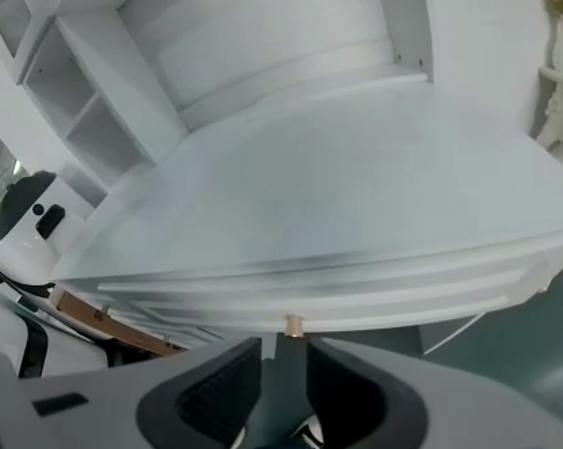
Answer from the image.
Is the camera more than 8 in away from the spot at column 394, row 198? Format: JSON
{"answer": false}
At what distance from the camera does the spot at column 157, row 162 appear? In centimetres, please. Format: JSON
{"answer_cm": 52.3}
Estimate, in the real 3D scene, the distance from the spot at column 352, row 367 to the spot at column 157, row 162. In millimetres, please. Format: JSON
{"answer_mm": 637}
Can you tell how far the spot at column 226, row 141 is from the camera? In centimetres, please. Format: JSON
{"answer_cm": 40.2}
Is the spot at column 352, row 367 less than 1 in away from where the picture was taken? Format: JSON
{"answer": false}
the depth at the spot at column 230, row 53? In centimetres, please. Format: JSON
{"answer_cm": 49.9}
